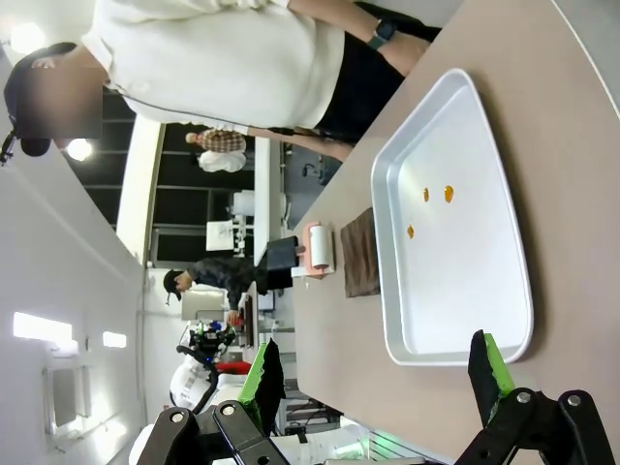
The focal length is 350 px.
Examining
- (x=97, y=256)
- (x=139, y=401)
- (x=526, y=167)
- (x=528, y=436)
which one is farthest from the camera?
(x=139, y=401)

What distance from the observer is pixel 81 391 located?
8.868ft

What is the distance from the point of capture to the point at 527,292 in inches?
11.22

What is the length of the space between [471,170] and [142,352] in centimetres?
620.3

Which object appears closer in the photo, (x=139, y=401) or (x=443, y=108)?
(x=443, y=108)

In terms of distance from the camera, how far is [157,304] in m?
5.67

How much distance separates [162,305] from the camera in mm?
5691

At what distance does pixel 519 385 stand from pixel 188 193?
21.627ft

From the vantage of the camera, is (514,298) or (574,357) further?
(514,298)

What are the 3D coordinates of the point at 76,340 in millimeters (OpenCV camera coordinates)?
(-2176, 926, 2790)

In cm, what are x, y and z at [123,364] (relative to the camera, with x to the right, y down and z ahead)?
(-249.0, 167.0, 422.9)

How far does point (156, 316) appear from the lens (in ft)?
18.48

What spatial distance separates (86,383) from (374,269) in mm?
3442

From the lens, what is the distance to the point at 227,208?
649.7 cm

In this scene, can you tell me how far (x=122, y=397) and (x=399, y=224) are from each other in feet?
15.63

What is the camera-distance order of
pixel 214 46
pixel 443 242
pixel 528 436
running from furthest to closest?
pixel 214 46
pixel 443 242
pixel 528 436

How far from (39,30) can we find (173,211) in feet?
13.55

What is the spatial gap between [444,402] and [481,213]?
0.25m

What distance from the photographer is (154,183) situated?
6119 mm

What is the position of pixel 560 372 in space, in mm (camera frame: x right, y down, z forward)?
(234, 118, 248)

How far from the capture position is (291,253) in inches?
34.67

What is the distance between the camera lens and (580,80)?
0.22 m

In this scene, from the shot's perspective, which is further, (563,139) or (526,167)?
(526,167)
